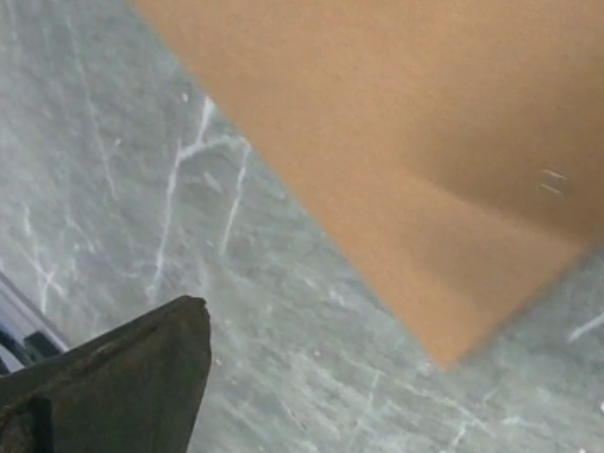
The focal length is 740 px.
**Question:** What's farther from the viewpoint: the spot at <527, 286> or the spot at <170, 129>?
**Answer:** spot at <170, 129>

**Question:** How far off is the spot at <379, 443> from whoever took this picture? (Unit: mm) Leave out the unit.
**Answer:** 249

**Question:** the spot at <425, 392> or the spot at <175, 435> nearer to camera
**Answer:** spot at <175, 435>

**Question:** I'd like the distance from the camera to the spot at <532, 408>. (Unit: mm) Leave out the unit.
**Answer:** 181

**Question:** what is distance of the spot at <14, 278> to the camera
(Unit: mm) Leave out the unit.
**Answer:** 507

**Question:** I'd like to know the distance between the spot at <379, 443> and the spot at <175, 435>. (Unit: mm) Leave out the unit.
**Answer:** 129

